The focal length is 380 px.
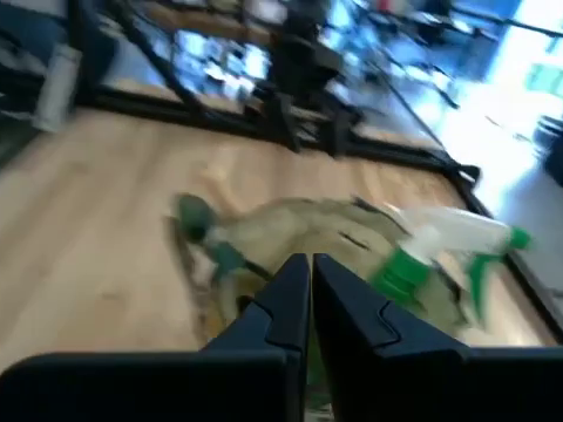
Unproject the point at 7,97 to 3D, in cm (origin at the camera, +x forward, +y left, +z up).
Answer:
(71.4, 51.9, 21.4)

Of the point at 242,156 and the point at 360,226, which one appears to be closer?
the point at 360,226

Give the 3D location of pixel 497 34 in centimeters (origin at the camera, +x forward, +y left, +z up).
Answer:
(402.3, -231.2, 188.6)

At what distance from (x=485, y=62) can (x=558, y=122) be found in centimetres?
116.3

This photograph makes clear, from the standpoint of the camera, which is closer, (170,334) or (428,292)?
(428,292)

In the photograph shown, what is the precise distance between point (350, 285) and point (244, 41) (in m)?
1.724

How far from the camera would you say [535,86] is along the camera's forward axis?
4093mm

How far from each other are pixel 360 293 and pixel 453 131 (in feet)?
12.983

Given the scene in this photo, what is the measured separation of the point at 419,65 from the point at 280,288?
15.711 ft

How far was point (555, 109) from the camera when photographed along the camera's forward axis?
12.614 ft

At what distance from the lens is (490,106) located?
4098 millimetres

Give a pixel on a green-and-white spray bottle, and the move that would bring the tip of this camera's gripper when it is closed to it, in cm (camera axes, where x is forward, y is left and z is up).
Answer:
(449, 229), offset (15.1, -10.5, 0.6)

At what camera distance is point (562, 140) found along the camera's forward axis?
3073mm

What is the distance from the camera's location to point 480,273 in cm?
27.7

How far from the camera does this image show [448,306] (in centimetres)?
27.7

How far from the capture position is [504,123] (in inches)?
150.03

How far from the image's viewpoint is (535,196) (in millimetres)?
2832

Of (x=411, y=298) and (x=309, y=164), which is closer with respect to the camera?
(x=411, y=298)
